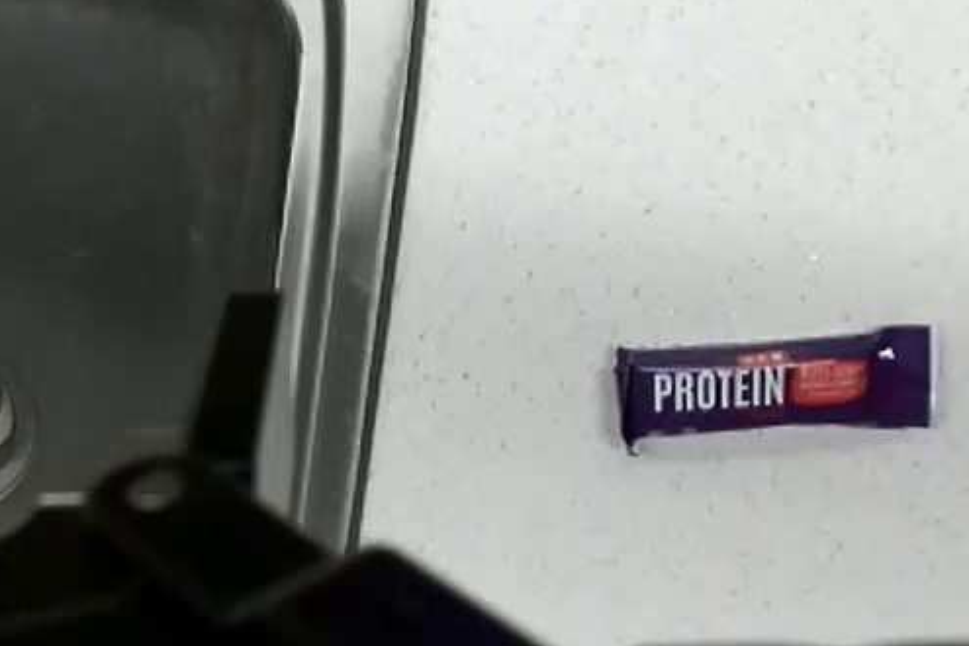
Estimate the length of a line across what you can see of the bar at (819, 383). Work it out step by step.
True size ≈ 14.1 cm
Edges: (615, 400), (933, 374)
Size in the image = sqrt((933 - 615)^2 + (400 - 374)^2) = 319 px
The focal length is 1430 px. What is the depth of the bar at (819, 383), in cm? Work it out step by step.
Distance from the camera = focal length * true size / size in the image = 1430 * 14.1 / 319 = 63.2 cm
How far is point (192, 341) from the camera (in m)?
0.762
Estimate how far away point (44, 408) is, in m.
0.772
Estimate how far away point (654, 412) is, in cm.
62.2
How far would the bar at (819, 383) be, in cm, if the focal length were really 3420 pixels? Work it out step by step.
Distance from the camera = focal length * true size / size in the image = 3420 * 14.1 / 319 = 151.2 cm
